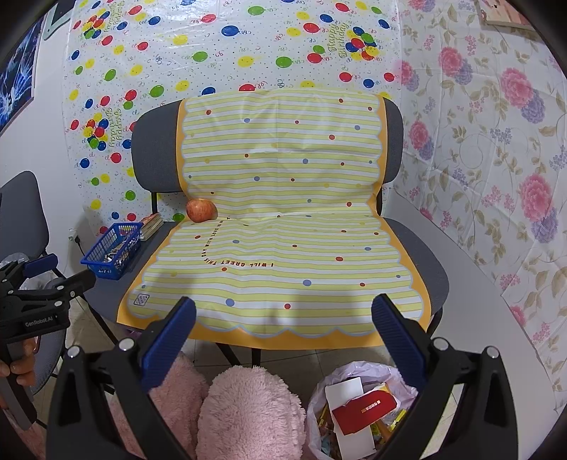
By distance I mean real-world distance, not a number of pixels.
| distance from point (200, 107) to point (194, 215) | 12.2 inches |
| direct distance the yellow striped mat at (283, 247)–the balloon sheet at (247, 53) | 24.5 inches |
| Euclidean the red packet at (365, 408)–the trash bag at (354, 368) | 4.1 inches |
| depth at the balloon sheet at (247, 53) | 19.7 inches |
| distance camera to the yellow striped mat at (283, 247) | 18.1 inches |
